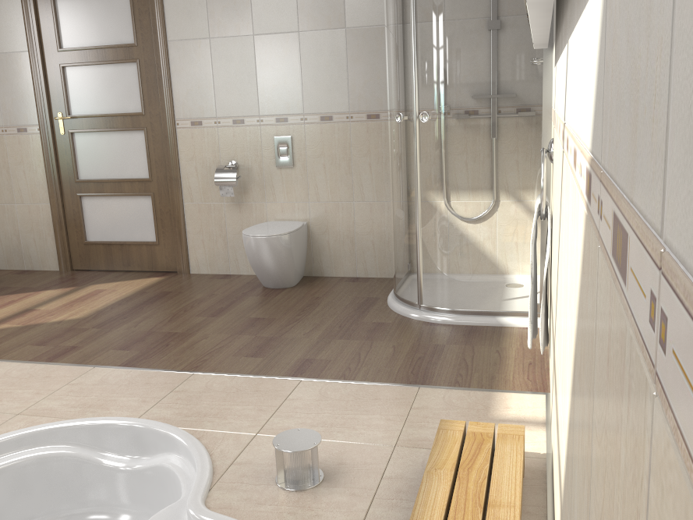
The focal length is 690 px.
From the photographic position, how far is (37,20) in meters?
4.78

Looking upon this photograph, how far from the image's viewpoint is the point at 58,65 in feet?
15.8

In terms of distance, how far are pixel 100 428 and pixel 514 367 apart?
1673 millimetres

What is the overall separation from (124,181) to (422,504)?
378 centimetres

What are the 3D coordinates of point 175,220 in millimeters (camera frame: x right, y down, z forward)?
(-1190, -276, 4821)

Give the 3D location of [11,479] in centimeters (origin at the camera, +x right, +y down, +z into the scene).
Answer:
(-118, 78, 247)

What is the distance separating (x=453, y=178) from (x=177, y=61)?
220 cm

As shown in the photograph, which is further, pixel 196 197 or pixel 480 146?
pixel 196 197

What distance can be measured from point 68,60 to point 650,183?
5096 millimetres

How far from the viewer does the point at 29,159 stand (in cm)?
503

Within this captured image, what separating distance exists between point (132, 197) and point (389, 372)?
276cm

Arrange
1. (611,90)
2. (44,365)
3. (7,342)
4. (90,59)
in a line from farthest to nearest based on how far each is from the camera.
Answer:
(90,59) > (7,342) > (44,365) > (611,90)

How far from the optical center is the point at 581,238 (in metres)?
0.81

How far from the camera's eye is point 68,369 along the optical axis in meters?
3.18

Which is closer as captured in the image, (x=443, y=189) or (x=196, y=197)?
(x=443, y=189)

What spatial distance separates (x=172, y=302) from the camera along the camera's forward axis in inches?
165

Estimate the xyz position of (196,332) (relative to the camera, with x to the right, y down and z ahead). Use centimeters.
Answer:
(-78, 38, 360)

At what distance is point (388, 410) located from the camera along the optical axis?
2585mm

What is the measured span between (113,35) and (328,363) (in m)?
2.94

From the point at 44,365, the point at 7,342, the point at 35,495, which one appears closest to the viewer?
the point at 35,495

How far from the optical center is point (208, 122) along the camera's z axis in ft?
15.1

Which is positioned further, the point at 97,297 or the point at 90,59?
the point at 90,59

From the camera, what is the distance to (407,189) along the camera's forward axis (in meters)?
3.57
